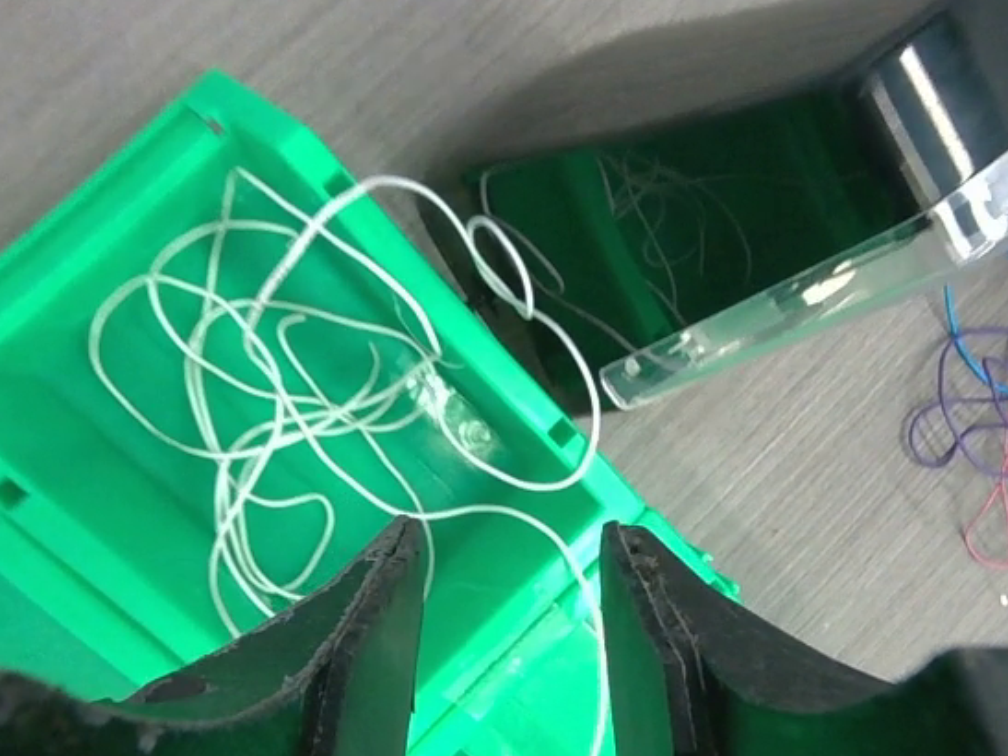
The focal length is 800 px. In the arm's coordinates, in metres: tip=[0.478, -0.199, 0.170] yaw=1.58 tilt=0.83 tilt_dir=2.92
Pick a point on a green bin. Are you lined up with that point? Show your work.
Green bin: pixel (15, 342)
Spot straight below the gripper: (430, 455)
Error right in the image ≈ -0.122 m
Error up in the image ≈ 0.039 m
Image right, in the arm's axes = (cos(yaw), sin(yaw)) = (cos(1.58), sin(1.58)) = (-0.009, 1.000)
Image up, in the arm's axes = (-sin(yaw), cos(yaw)) = (-1.000, -0.009)
Move = error right × image right + error up × image up = -0.122 × (-0.009, 1.000) + 0.039 × (-1.000, -0.009) = (-0.038, -0.122) m
New position = tip + move = (0.478, -0.199) + (-0.038, -0.122) = (0.440, -0.321) m
Length of the move = √((-0.038)² + (-0.122)²) = 0.128 m
Lined up (within 0.02 m)? 0.128 ≥ 0.02, so no
